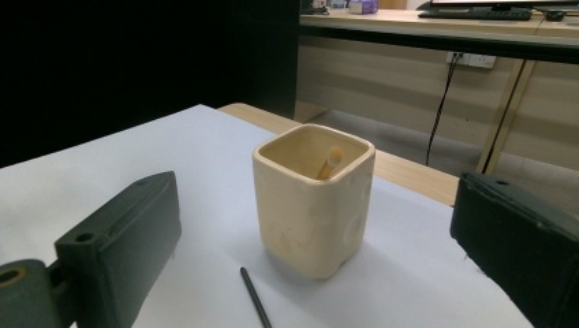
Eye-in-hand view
What's the depth to the spot at (133, 290)? Use m.
Answer:
~0.067 meters
camera to the light wooden stick distance pls
Use m.
Answer:
~0.189 meters
Does the spot at (34, 144) lie beyond 2 meters of the camera? Return a boolean.
Answer:
false
Which of these is closer to the viewer: the cream square cup or the spot at (380, 62)?
Answer:
the cream square cup
